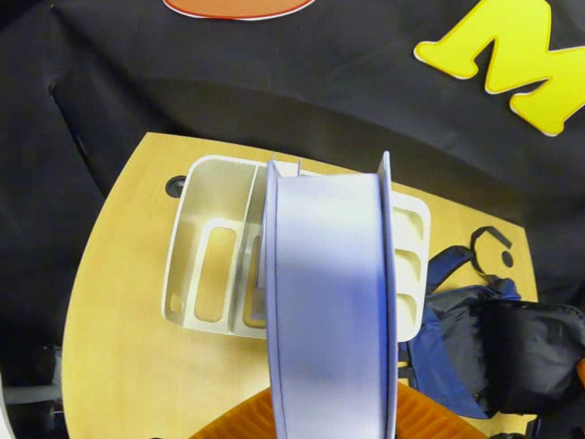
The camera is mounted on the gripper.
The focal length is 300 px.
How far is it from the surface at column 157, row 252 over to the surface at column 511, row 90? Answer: Approximately 67.8 cm
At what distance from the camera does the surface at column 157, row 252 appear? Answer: Approximately 45.7 cm
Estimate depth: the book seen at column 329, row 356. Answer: Approximately 8.2 cm
